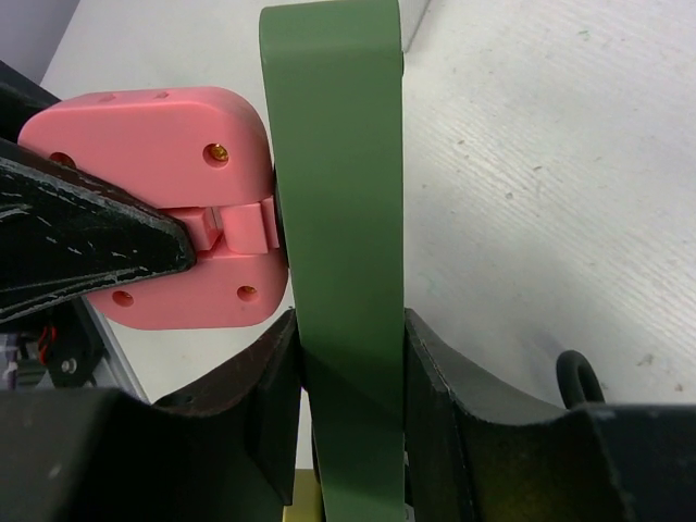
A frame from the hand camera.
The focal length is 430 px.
Guess how far the spot at pixel (647, 338) is from the lens. Use a full sentence.

In this image, the depth of the spot at pixel (647, 338) is roughly 7 inches.

Report the point-to-point distance between the spot at pixel (102, 353) and the spot at pixel (430, 136). Use a full sentence.

A string stretched from the spot at pixel (102, 353) to the spot at pixel (430, 136) would measure 13 inches.

I want to know how far the spot at pixel (557, 208) is from the camera. Use a full sentence.

The spot at pixel (557, 208) is at a depth of 8 inches.

At what distance from the camera does the spot at pixel (102, 353) appear? Use a full sentence.

From the look of it, the spot at pixel (102, 353) is 15 inches from the camera.

